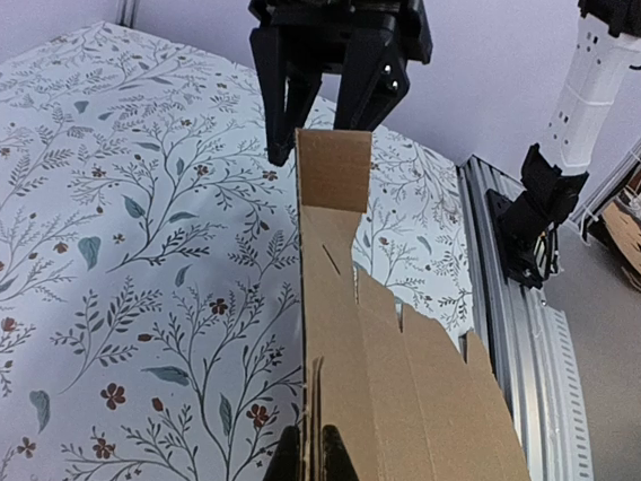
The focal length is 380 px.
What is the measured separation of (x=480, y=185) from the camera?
0.608 m

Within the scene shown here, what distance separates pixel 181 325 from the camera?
0.259m

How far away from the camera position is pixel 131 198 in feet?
1.048

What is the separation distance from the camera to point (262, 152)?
437mm

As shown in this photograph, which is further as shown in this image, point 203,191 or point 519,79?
point 519,79

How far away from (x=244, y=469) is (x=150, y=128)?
1.182 feet

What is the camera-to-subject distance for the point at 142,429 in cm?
20.0

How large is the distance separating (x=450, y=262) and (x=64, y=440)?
41.0 centimetres

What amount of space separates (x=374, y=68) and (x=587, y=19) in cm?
31.6

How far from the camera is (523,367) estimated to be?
35.7 centimetres

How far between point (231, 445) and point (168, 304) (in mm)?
112

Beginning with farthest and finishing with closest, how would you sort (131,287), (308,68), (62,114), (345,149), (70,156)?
(62,114) > (70,156) > (131,287) > (308,68) > (345,149)

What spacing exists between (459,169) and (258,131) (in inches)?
15.33

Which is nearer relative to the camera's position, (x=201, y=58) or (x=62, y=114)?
(x=62, y=114)

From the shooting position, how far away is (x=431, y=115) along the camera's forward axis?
656 mm

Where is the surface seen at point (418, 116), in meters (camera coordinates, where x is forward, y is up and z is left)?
(0.664, 0.225, -0.179)

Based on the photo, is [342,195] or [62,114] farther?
[62,114]

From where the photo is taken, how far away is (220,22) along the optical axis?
0.608 metres

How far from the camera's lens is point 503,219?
51.9 cm

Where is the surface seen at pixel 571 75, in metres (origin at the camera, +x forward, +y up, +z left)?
(0.344, 0.186, -0.284)

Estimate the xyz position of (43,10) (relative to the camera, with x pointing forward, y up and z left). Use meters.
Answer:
(0.410, 0.355, 0.421)

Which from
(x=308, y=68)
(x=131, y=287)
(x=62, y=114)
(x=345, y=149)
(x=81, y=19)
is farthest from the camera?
(x=81, y=19)

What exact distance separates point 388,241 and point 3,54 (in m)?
0.595
